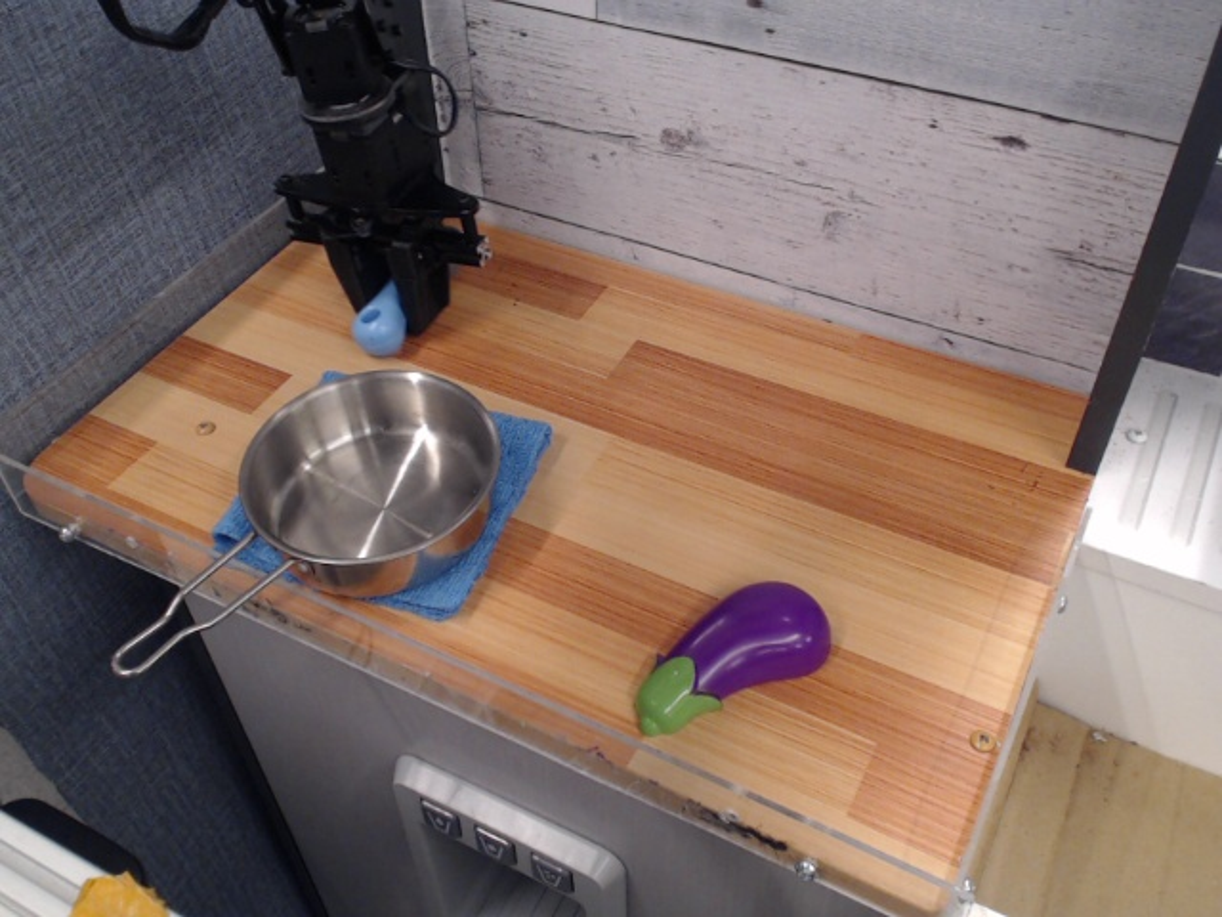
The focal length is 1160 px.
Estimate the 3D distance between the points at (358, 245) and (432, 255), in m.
0.039
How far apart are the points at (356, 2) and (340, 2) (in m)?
0.007
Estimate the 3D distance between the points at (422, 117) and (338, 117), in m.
0.052
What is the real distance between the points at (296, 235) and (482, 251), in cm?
9.6
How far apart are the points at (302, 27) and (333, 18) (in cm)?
1.2
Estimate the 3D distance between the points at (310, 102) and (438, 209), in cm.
6.5
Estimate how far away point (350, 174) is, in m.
0.488
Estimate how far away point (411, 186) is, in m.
0.507
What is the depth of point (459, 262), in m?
0.506
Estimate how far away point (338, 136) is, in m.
0.477
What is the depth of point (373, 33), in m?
0.459
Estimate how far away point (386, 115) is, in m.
0.480
